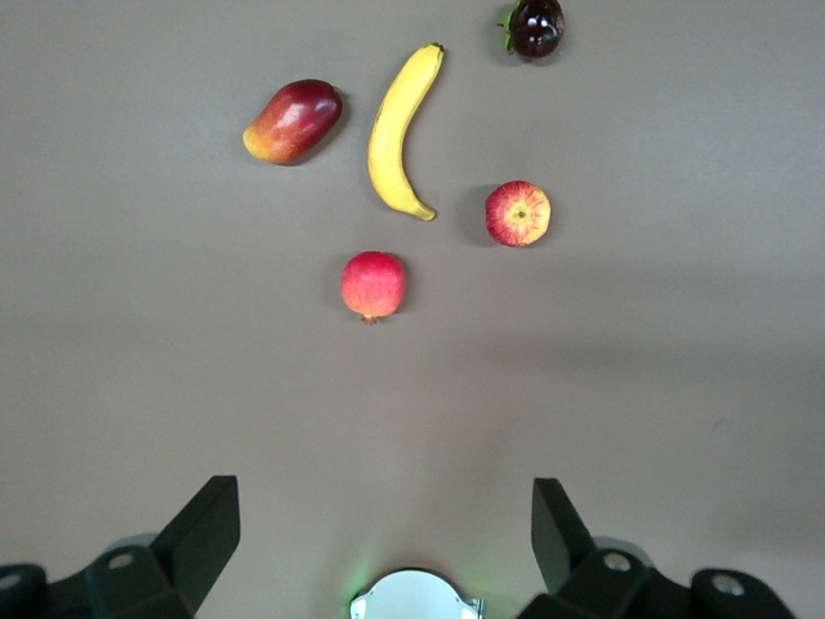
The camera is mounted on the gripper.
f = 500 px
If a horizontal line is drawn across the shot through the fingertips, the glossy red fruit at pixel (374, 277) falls above it.
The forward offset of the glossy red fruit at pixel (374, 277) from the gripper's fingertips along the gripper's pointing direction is 0.41 m.
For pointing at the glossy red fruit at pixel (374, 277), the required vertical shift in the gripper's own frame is up.
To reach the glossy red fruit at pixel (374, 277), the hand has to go left.
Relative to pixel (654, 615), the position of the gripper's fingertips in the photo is higher.
